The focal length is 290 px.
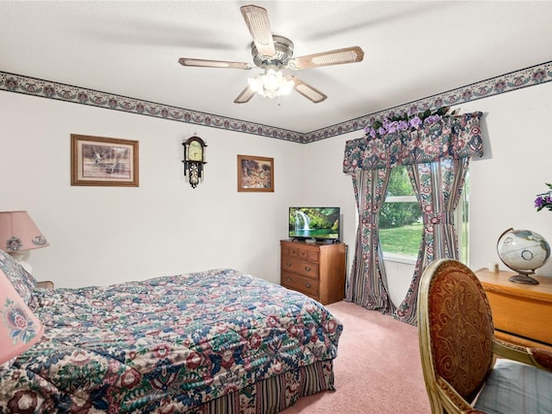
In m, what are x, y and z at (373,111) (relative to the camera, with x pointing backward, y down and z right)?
(-3.65, -1.23, 1.25)

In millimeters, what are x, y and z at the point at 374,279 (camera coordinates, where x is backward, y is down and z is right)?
(-3711, 941, 1283)

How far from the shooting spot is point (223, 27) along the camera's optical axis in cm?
191

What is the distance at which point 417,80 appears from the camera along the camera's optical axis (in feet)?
9.05

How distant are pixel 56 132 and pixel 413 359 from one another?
13.1 feet

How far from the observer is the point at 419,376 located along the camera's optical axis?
2.27m

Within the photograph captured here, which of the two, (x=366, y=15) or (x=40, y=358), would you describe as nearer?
(x=40, y=358)

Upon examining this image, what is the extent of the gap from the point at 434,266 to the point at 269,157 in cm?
343

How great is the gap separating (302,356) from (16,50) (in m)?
3.12

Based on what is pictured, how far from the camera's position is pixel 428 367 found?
1.04m

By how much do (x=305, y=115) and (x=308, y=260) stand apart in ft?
6.45

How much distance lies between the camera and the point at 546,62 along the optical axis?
2.40 metres

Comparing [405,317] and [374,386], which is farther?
[405,317]

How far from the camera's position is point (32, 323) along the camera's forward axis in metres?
0.71

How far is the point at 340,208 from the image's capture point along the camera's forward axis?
4.22 meters

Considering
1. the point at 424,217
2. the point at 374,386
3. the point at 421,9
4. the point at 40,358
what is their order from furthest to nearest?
the point at 424,217 → the point at 374,386 → the point at 421,9 → the point at 40,358

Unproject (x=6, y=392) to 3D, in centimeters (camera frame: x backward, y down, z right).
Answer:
(-114, 74, -107)

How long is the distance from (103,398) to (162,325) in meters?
0.46

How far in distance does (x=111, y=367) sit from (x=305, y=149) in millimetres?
4084

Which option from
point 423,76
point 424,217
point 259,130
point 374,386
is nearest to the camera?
point 374,386

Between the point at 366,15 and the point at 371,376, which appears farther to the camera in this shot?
the point at 371,376

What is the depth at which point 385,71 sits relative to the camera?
2.54 metres

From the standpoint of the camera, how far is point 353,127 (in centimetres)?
401
